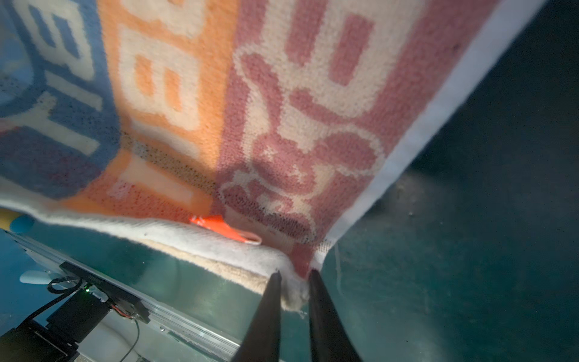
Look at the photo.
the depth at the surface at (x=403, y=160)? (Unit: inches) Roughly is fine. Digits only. 3
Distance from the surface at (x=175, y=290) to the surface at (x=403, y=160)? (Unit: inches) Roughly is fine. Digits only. 11
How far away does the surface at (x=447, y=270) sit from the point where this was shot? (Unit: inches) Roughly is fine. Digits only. 4
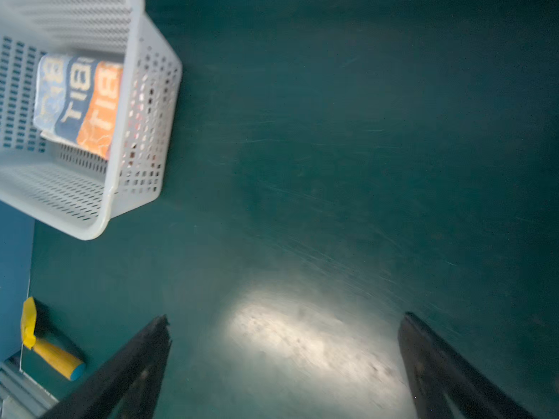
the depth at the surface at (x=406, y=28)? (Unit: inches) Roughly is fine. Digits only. 9
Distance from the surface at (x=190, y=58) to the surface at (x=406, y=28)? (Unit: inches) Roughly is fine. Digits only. 11
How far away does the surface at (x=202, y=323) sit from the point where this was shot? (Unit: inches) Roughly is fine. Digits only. 13
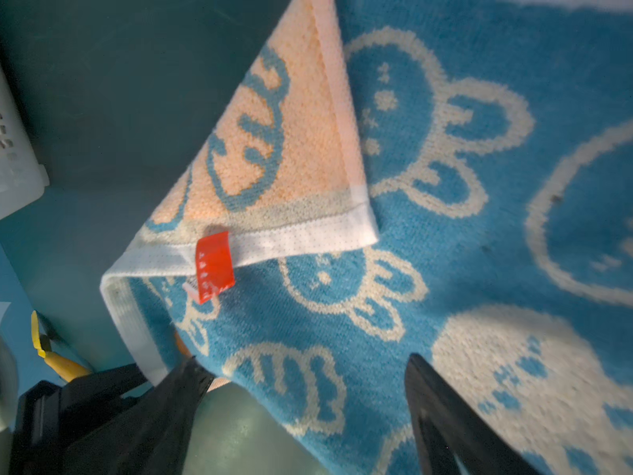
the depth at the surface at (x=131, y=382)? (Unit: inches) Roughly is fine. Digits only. 7
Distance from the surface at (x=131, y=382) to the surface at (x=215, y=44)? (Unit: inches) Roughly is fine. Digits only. 8
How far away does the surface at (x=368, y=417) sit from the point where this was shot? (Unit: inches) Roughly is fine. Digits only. 5
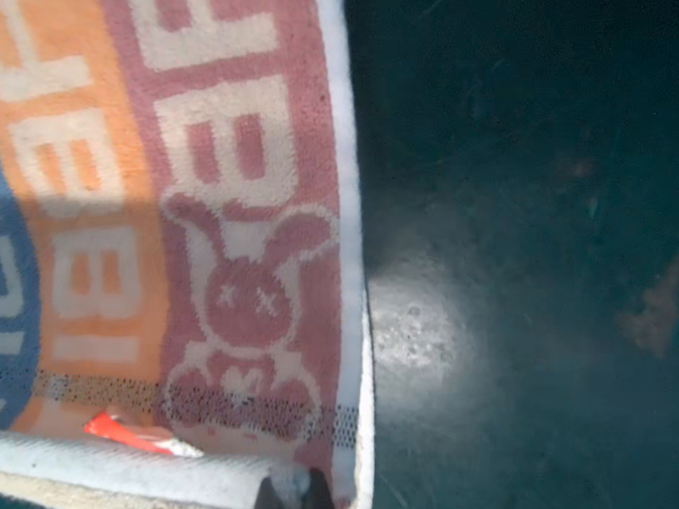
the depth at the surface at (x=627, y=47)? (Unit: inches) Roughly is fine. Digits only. 4
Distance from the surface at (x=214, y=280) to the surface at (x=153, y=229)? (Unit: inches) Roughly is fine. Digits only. 1
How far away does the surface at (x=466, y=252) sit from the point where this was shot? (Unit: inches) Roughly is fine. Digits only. 5
